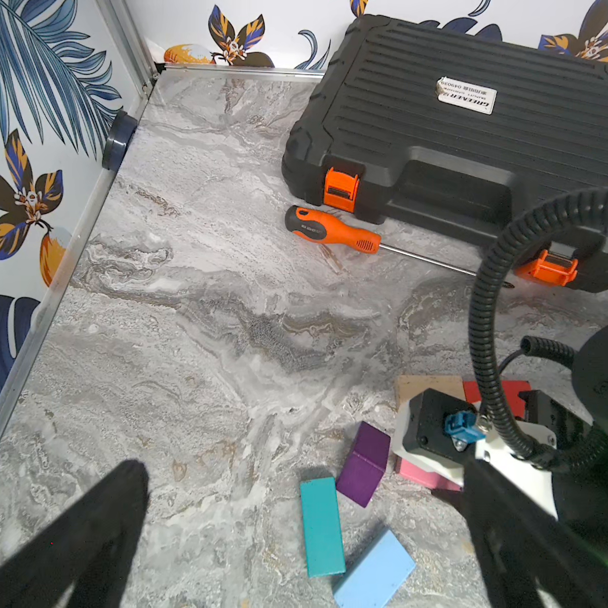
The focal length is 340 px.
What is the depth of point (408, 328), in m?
0.35
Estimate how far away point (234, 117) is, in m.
0.50
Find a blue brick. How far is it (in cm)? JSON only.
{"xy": [317, 492], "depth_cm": 28.0}
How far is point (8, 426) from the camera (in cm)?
31.8
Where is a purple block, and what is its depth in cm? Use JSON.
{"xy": [365, 467], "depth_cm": 27.7}
